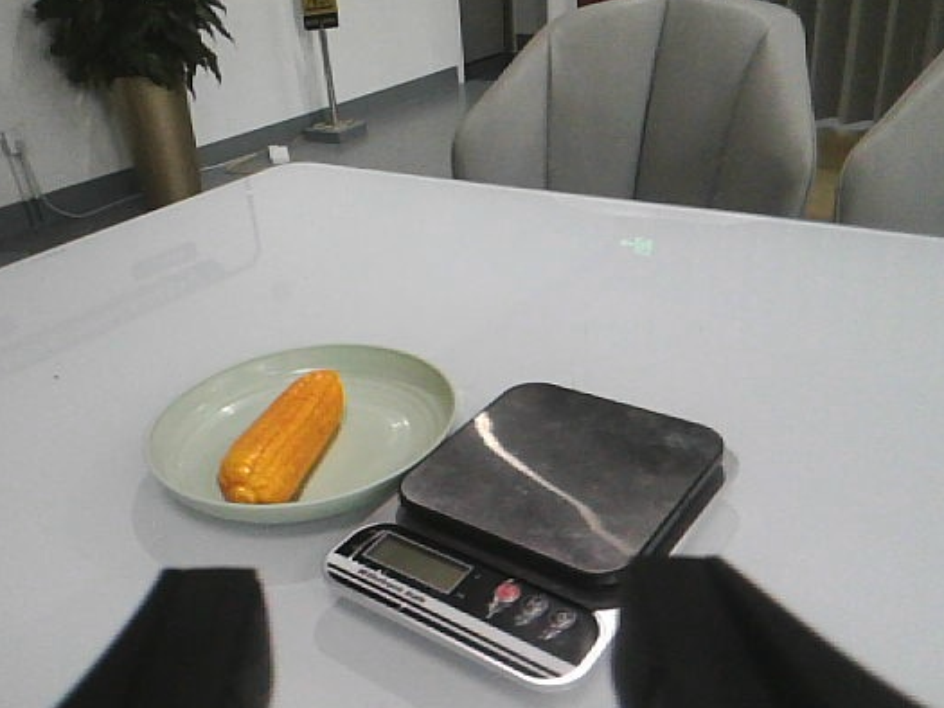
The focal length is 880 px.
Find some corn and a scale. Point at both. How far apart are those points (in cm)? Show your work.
Corn: pixel (268, 464), depth ~ 49.9 cm
Scale: pixel (563, 486), depth ~ 45.6 cm
Difference across the image ~ 16.0 cm
Depth difference = 49.9 - 45.6 = 4.3 cm
Distance = sqrt(difference across the image**2 + depth difference**2) = sqrt(16.0**2 + 4.3**2) = 16.6 cm
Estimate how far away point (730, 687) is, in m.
0.093
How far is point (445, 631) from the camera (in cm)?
39.6
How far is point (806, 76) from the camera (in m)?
1.073
